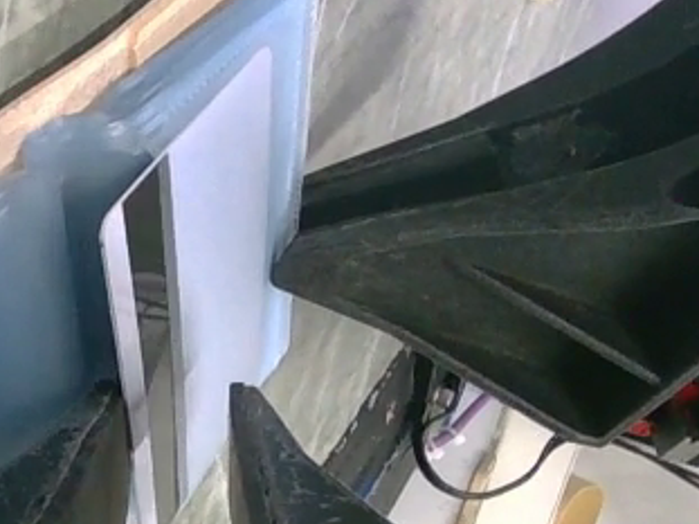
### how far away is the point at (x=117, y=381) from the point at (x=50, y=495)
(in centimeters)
4.0 centimeters

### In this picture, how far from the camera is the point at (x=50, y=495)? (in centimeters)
10.3 centimeters

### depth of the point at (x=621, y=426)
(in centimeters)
19.5 centimeters

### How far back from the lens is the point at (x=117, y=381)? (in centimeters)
14.2 centimeters

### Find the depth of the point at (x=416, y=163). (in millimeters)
190 millimeters

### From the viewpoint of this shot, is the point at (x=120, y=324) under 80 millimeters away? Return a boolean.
false

